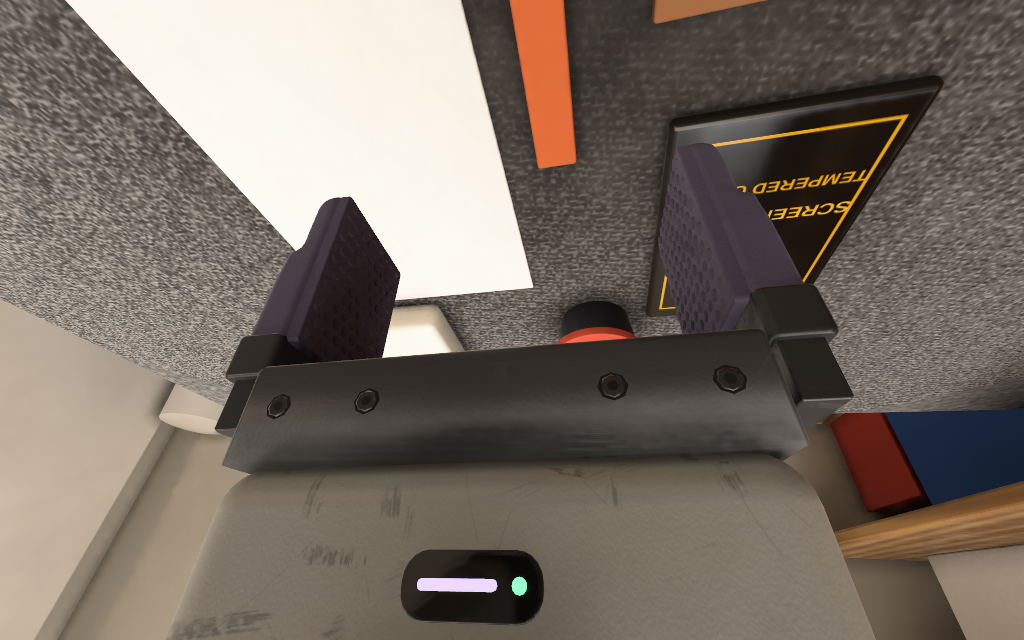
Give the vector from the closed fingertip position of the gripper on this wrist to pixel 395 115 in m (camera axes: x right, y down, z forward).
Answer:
(-0.079, -0.105, 0.133)

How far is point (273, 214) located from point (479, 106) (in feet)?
0.695

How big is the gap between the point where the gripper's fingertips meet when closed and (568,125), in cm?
16.4

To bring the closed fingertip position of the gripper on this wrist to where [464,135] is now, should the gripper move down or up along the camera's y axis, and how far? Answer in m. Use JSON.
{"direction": "up", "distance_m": 0.096}

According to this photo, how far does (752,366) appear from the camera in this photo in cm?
6.1

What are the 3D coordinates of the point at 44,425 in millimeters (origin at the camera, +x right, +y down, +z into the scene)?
(-1439, 325, 1190)

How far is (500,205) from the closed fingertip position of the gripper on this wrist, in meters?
0.200

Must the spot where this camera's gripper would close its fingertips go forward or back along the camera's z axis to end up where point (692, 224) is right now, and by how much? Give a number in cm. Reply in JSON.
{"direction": "back", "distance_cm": 3.2}

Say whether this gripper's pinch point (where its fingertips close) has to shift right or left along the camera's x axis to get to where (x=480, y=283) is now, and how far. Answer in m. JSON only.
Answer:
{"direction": "left", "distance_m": 0.033}

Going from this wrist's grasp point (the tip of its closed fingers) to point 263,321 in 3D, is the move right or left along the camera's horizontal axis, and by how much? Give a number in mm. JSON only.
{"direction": "left", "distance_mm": 61}

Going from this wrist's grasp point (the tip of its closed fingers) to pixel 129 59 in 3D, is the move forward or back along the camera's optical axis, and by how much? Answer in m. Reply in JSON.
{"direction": "forward", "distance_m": 0.113}

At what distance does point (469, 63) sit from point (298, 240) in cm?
23.3

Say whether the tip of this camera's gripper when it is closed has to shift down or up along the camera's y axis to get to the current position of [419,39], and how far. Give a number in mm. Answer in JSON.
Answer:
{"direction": "up", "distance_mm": 129}

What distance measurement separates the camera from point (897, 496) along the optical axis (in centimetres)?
92.1

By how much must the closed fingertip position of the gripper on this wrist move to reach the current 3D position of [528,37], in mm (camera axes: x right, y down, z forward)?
(9, -125, 88)

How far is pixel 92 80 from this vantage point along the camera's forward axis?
25.5cm

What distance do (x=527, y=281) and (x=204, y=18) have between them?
0.291 m

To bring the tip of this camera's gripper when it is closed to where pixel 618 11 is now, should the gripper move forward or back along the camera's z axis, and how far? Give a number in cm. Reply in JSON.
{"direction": "forward", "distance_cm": 8.3}

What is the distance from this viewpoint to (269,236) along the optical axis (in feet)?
1.199

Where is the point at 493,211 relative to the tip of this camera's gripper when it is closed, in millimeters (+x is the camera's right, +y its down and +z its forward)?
(-16, -58, 196)
